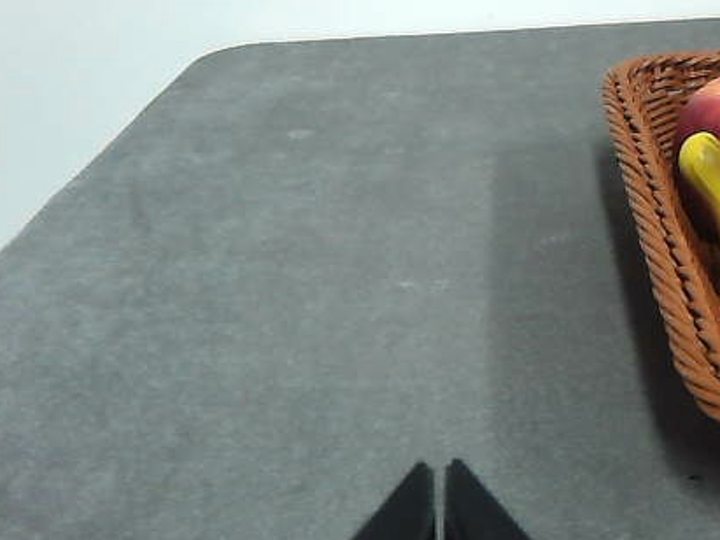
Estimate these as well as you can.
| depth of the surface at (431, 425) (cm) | 29.4 |
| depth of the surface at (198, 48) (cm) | 74.7 |
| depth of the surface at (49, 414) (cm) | 32.8 |
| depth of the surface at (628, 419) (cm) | 28.1 |
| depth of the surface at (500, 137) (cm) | 50.6 |
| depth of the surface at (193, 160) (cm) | 53.0 |
